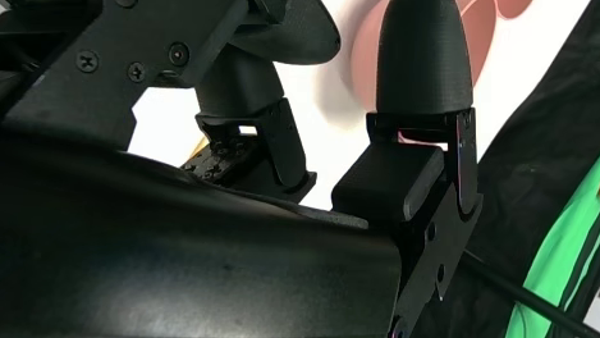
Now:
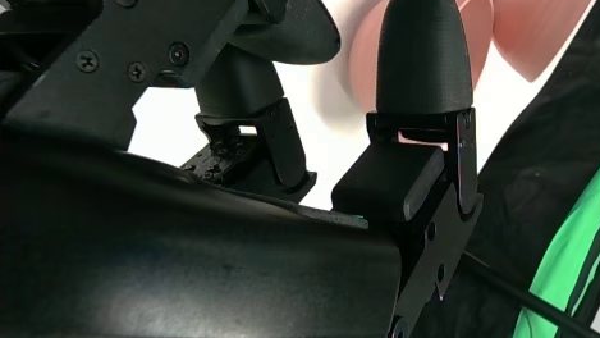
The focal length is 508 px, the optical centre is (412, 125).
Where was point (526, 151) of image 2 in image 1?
[521, 147]
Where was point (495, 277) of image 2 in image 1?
[490, 272]
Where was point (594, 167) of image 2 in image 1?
[588, 163]
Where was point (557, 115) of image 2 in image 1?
[552, 112]
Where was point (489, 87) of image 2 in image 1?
[486, 83]
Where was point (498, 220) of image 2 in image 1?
[493, 216]
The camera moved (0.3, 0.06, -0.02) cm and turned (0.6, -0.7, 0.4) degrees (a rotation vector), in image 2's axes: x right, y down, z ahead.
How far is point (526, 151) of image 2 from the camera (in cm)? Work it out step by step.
In image 1: (521, 147)
Lens distortion: small
Without the rotation = (521, 147) rotated by (-0.6, 0.7, -0.4) degrees = (528, 152)
Parallax in x = 528 - 526 = 2 px, too small to triangulate
Depth by eye ≈ 94.8 cm
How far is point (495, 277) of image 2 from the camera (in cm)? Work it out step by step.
In image 1: (490, 272)
Lens distortion: small
Without the rotation = (490, 272) rotated by (-0.6, 0.7, -0.4) degrees = (498, 278)
Parallax in x = 498 - 495 = 3 px, too small to triangulate
Depth by eye ≈ 84.5 cm
